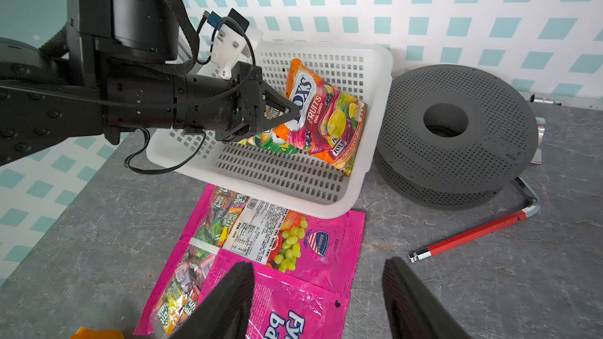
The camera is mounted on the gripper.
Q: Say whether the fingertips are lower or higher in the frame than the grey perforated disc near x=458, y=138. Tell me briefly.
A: The fingertips are lower in the frame.
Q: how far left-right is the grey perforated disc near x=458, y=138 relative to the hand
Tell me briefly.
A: That's 18.3 cm to the right.
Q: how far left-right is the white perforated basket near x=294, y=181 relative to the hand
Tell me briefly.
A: That's 4.3 cm to the left.
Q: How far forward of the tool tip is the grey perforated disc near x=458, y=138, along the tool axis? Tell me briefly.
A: Around 21.1 cm to go.
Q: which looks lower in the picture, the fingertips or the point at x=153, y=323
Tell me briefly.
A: In the picture, the point at x=153, y=323 appears lower than the fingertips.
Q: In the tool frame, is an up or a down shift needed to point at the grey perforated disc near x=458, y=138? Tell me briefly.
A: You'd move down.
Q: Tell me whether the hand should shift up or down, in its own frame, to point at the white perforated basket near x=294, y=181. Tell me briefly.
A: Go down.
